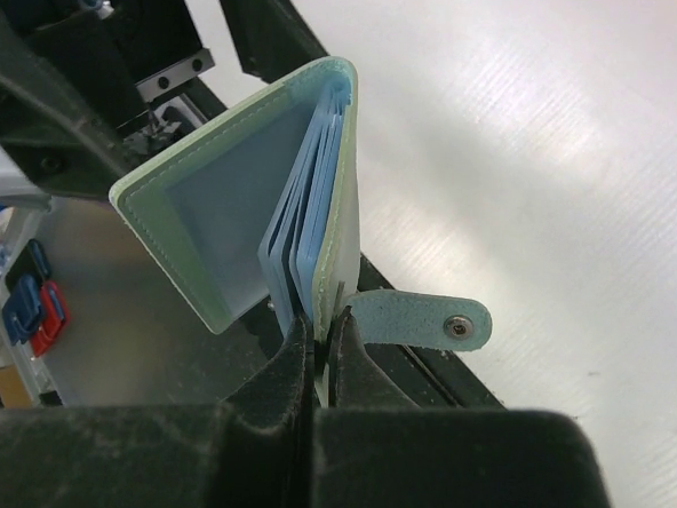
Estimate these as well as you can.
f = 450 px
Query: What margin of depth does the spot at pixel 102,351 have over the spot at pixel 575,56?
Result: 319 mm, approximately.
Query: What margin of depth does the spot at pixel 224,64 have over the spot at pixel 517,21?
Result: 170 mm, approximately.
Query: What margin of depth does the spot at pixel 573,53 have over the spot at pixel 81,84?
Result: 136 mm, approximately.
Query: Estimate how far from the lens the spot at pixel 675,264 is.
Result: It's about 294 mm away.
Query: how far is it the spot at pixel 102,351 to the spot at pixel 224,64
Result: Approximately 433 mm.
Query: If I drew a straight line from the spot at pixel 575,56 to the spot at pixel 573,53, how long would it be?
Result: Around 3 mm, point to point.
